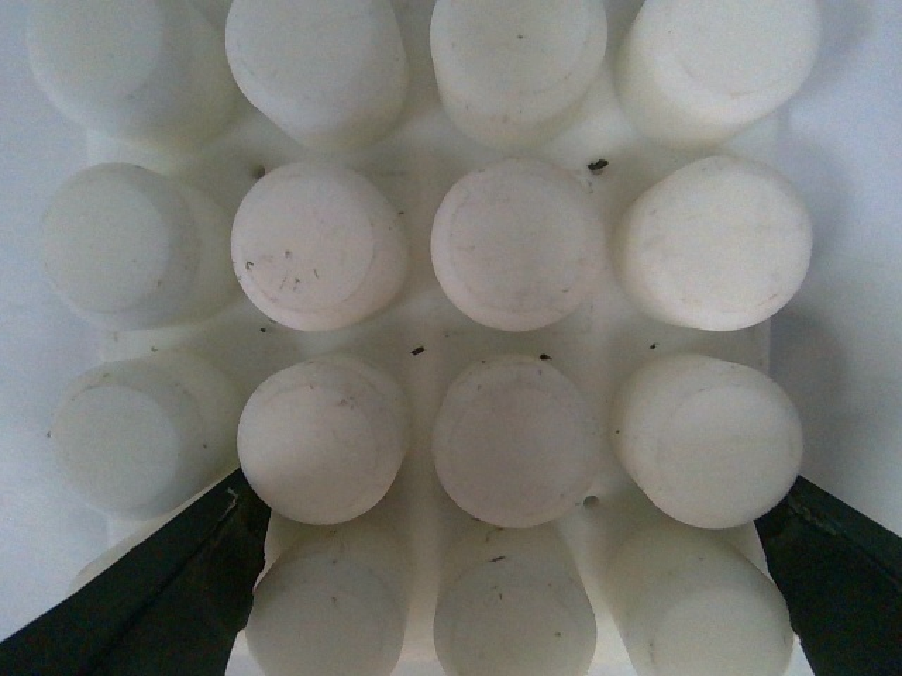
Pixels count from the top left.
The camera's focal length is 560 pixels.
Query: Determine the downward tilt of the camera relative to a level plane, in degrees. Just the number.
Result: 84
